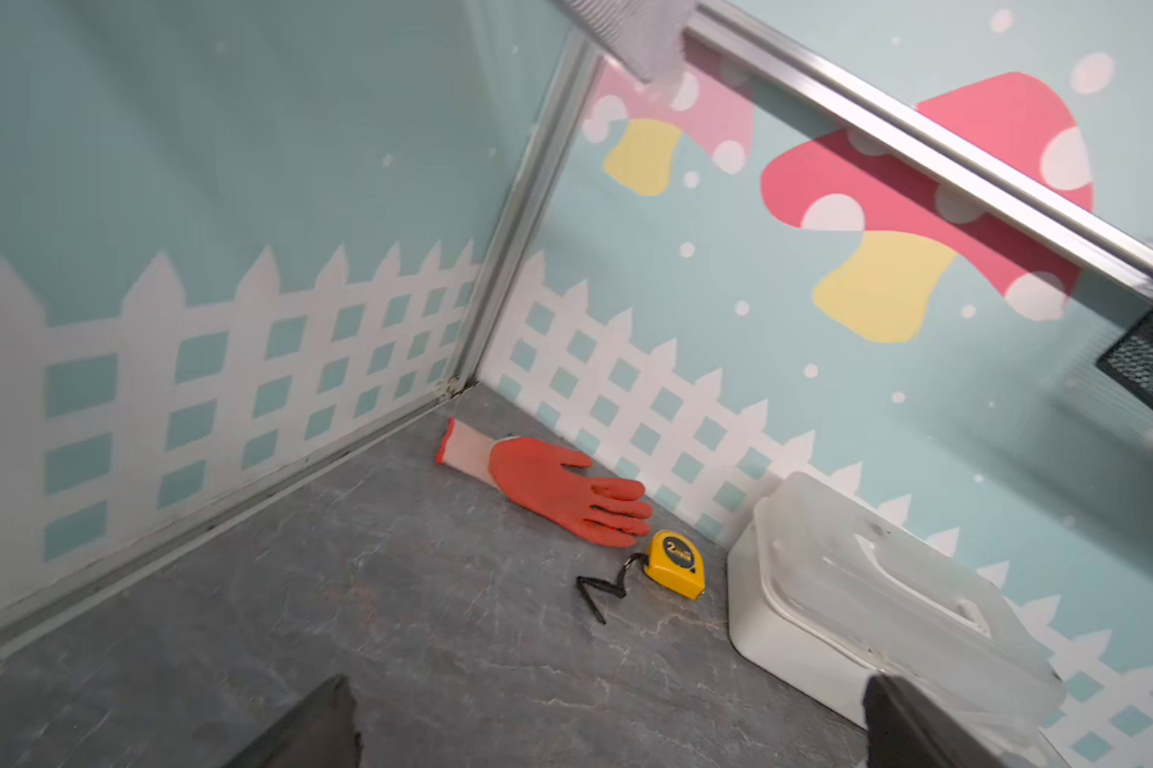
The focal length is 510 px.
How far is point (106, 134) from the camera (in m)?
0.216
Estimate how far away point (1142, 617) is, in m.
0.533
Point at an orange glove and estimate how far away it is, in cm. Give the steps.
Pixel: (599, 509)
Opposite edges: (448, 427), (649, 530)
Size in the image = √((649 - 448)² + (530 - 427)²) = 226 px
Real size ≈ 22.3 cm
Depth = focal length · real size / size in the image = 510 · 22.3 / 226 = 50.3 cm
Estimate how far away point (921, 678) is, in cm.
43.5
